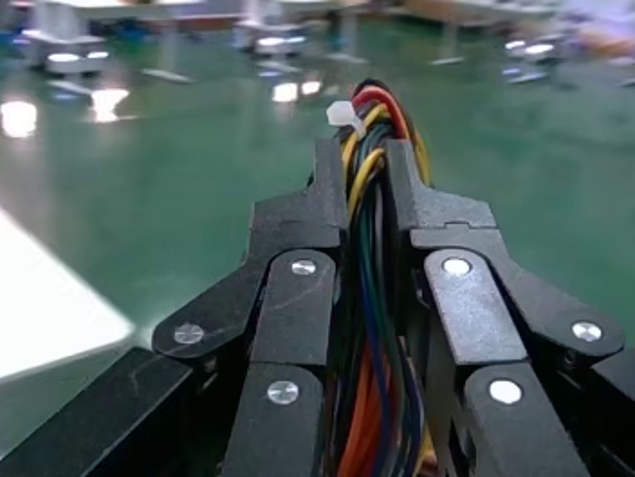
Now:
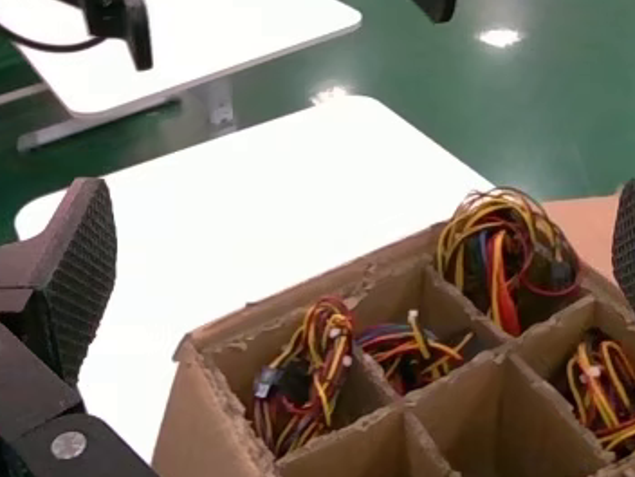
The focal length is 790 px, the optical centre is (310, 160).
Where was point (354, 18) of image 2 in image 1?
[121, 332]
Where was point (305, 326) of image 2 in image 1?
out of view
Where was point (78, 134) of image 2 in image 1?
out of view
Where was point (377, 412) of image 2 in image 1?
out of view
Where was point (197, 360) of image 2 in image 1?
out of view
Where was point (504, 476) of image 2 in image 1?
out of view
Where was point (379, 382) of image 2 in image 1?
out of view
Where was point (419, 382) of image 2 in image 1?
out of view
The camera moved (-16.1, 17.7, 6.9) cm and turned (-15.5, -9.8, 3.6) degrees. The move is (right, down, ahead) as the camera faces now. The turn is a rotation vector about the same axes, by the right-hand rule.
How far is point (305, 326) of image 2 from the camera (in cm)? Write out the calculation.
Same point in image 1: out of view, so can't triangulate
Estimated depth ≈ 50.3 cm
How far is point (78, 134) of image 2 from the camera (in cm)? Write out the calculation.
Same point in image 1: out of view, so can't triangulate
Estimated depth ≈ 240.5 cm
